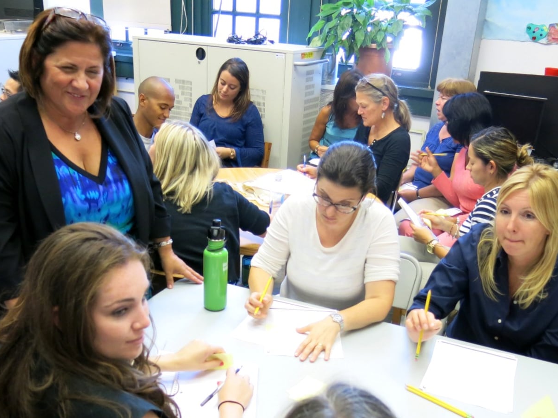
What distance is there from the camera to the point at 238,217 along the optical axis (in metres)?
2.28

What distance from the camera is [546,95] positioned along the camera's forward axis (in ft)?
12.4

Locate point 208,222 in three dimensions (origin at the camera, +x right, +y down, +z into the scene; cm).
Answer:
(-30, 6, 219)

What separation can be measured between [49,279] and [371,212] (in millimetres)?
1103

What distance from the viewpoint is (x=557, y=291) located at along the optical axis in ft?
5.23

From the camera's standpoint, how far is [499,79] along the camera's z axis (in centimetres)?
388

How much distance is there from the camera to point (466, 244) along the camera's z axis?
5.69 feet

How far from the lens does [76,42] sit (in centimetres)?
137

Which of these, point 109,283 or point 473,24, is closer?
point 109,283

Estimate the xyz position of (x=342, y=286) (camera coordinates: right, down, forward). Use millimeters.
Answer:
(222, 273, 1800)

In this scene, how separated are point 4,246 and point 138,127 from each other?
1898mm

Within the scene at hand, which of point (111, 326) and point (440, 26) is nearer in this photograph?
point (111, 326)

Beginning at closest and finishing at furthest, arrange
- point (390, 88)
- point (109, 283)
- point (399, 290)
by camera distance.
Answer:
point (109, 283) → point (399, 290) → point (390, 88)

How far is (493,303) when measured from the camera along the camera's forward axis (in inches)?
65.4

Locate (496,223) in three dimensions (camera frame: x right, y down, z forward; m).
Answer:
(0.70, 0.05, 1.67)

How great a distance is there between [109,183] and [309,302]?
82 cm

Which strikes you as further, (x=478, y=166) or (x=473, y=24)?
(x=473, y=24)

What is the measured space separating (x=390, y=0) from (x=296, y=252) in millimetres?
3098

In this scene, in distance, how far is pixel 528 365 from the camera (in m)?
1.44

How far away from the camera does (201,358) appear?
1.31m

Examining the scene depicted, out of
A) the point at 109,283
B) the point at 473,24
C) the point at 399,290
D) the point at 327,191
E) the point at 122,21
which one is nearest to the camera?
the point at 109,283

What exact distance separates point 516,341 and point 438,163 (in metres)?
2.10

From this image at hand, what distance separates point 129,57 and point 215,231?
4.16 meters
